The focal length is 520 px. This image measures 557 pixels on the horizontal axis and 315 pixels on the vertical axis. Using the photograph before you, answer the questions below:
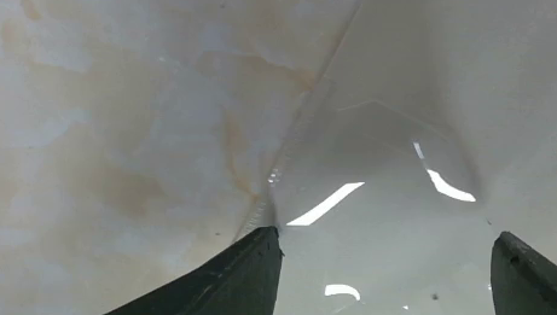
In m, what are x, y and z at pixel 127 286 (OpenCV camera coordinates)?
(-0.045, 0.040, 0.169)

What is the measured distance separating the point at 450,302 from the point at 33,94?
0.450 feet

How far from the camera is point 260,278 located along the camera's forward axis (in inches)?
5.07

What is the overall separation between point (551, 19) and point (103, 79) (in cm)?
11.5

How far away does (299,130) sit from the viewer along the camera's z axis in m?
0.144

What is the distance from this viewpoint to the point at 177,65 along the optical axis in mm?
137

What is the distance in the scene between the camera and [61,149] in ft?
0.486

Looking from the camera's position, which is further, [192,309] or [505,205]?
[505,205]

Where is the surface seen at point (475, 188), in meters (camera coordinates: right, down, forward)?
(0.059, 0.009, 0.150)

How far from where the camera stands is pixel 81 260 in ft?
0.539

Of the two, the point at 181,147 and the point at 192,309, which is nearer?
the point at 192,309

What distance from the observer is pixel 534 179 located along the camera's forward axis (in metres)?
0.148

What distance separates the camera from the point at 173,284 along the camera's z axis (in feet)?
0.347

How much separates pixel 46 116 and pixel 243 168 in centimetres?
5.0

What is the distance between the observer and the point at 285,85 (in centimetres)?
13.8

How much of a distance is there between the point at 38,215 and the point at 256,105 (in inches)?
2.70

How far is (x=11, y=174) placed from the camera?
0.152 m

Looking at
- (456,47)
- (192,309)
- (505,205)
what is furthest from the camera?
(505,205)

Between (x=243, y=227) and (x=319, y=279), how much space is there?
0.031 m

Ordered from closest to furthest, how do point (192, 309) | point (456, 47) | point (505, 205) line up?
1. point (192, 309)
2. point (456, 47)
3. point (505, 205)

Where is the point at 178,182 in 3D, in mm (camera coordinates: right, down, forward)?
(-27, 7, 152)

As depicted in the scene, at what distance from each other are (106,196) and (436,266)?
0.101 metres

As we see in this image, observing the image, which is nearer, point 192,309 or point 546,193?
point 192,309
